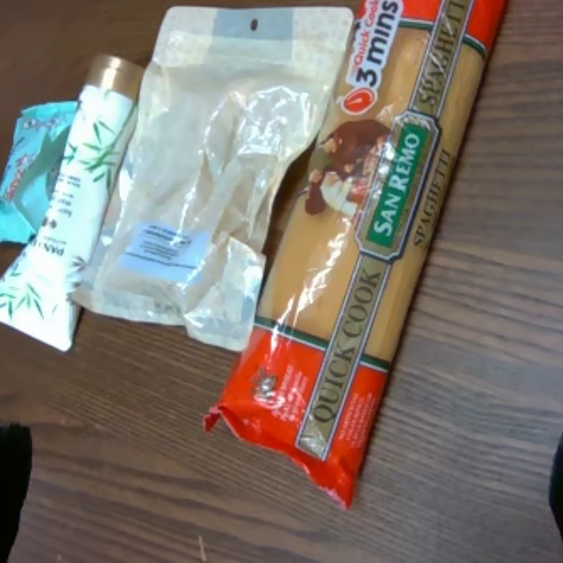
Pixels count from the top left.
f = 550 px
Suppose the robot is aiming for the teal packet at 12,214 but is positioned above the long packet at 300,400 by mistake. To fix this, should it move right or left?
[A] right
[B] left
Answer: [B]
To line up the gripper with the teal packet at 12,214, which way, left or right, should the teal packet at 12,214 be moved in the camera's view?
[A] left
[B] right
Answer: [B]
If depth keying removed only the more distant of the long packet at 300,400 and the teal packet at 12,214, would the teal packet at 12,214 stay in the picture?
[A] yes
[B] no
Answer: [B]
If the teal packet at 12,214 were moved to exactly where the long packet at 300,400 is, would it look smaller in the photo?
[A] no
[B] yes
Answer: [A]
